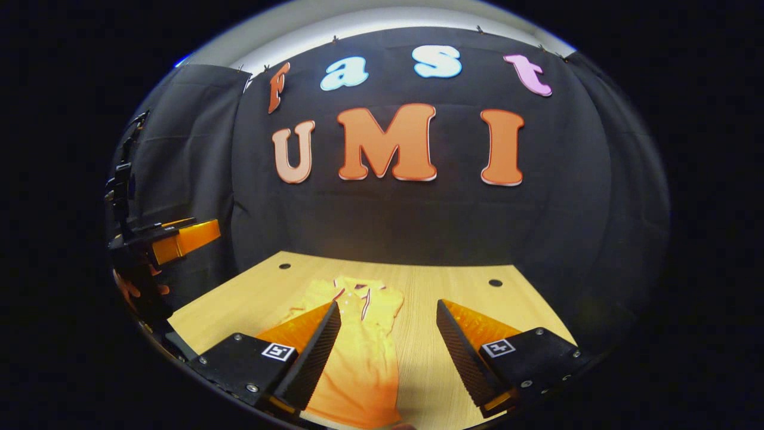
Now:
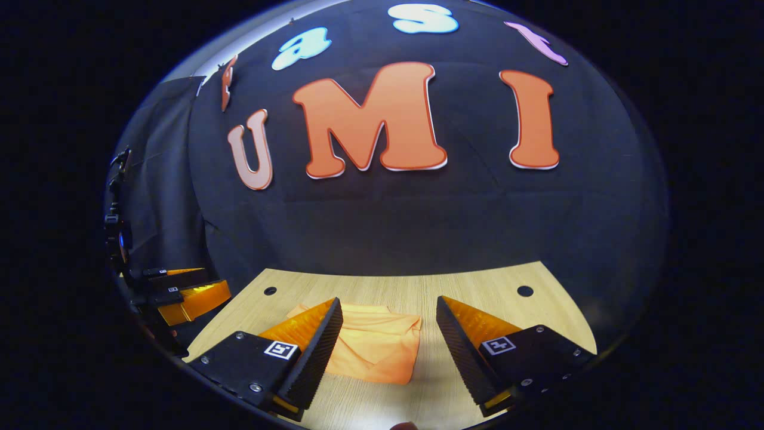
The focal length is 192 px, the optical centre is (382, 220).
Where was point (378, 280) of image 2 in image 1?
[377, 263]
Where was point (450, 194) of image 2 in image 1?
[437, 199]
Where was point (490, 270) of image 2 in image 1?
[467, 264]
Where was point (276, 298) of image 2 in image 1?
[288, 272]
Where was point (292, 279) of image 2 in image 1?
[305, 258]
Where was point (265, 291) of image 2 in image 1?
[279, 266]
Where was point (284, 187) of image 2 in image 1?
[317, 183]
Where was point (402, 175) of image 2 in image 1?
[405, 183]
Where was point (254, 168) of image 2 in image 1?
[294, 165]
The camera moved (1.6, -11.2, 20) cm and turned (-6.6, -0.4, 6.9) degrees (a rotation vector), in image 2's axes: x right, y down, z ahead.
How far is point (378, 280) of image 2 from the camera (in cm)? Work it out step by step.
Same point in image 1: (377, 263)
Lens distortion: too large to triangulate
Depth by eye ≈ 60.9 cm
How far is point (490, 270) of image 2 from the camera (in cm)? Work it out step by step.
Same point in image 1: (467, 264)
Lens distortion: too large to triangulate
Depth by eye ≈ 55.1 cm
